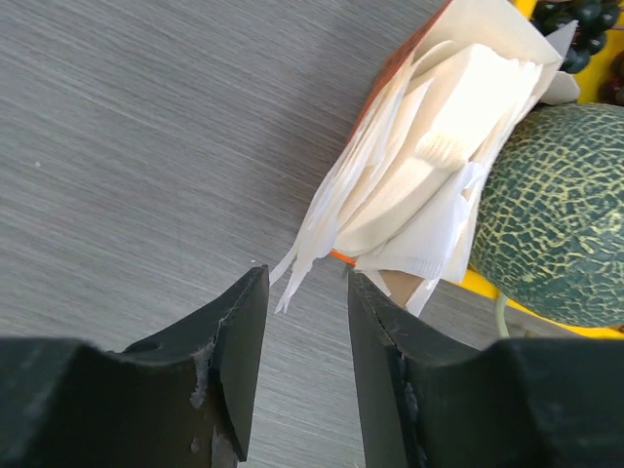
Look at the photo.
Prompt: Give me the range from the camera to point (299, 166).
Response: 27.6 cm

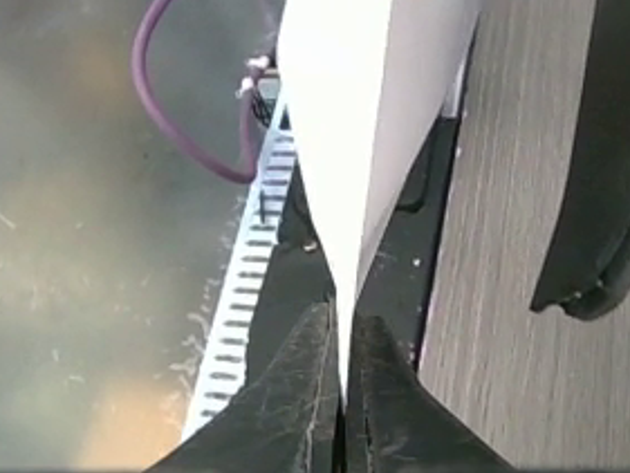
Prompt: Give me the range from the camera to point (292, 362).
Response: 11.6 cm

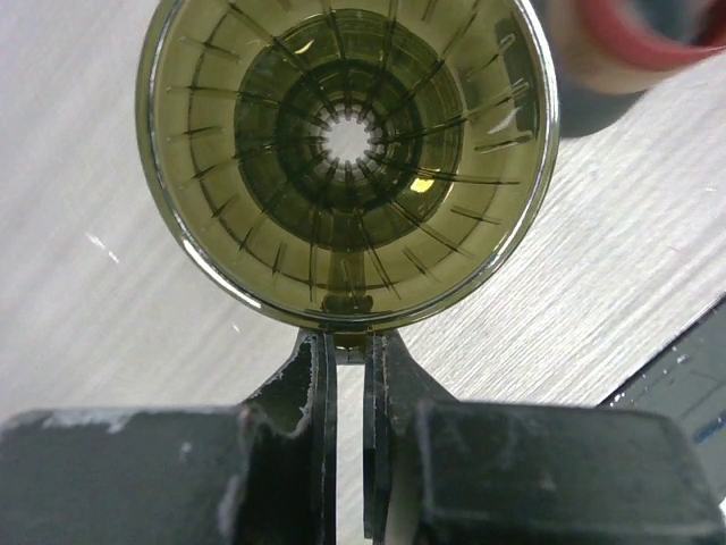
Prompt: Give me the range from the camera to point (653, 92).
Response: 27.1 cm

